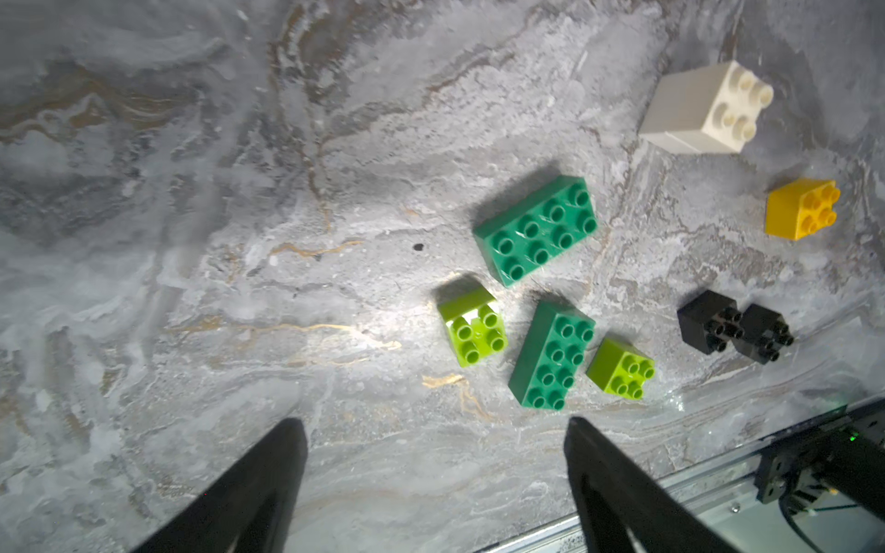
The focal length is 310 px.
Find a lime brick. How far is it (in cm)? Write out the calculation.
Pixel: (622, 369)
Edge pixels: (609, 393), (634, 347)
Size in the image = √((634 - 609)² + (393 - 347)²) = 52 px
Physical size ≈ 3.4 cm
Distance = focal length × physical size / size in the image = 310 × 3.4 / 52 = 20.3 cm
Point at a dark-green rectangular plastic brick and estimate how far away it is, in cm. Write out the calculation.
Pixel: (523, 237)
Edge pixels: (486, 261), (589, 197)
Size in the image = √((589 - 486)² + (261 - 197)²) = 121 px
Physical size ≈ 6.2 cm
Distance = focal length × physical size / size in the image = 310 × 6.2 / 121 = 15.9 cm
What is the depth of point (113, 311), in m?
0.14
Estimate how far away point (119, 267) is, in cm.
13.8
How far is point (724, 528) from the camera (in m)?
0.34
